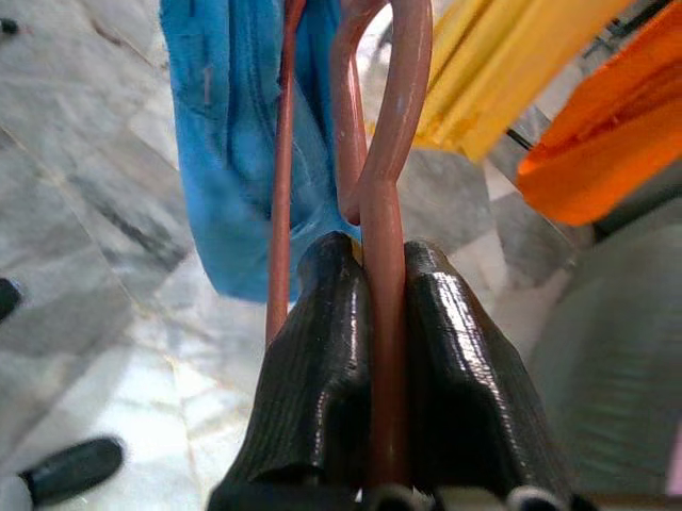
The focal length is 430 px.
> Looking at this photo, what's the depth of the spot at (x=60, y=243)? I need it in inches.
Maybe 28.1 inches.
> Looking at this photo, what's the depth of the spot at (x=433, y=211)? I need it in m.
Approximately 0.975 meters.
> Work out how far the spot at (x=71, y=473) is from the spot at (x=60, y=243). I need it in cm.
Around 35.7 centimeters, point to point.
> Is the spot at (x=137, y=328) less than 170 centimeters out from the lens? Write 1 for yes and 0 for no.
1
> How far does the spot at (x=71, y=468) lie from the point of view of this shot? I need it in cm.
58.5 centimeters or so.
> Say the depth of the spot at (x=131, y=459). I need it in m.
0.636 meters, roughly.
